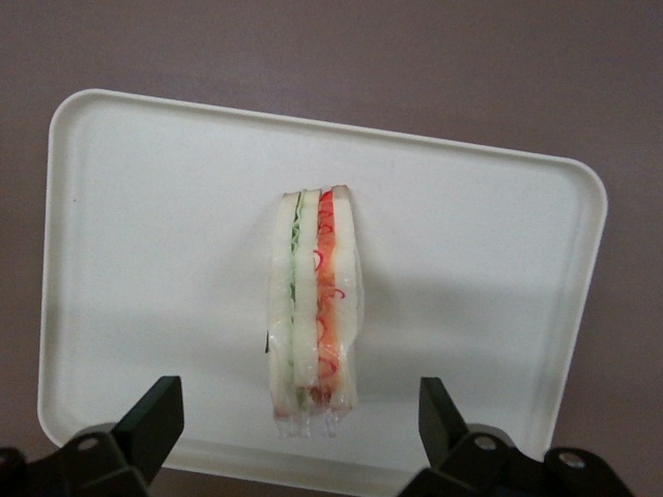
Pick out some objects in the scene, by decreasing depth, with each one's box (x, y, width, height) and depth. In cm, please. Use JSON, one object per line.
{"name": "white tray", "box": [38, 90, 568, 406], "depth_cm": 28.1}
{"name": "wrapped sandwich", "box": [267, 185, 96, 251], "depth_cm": 21.7}

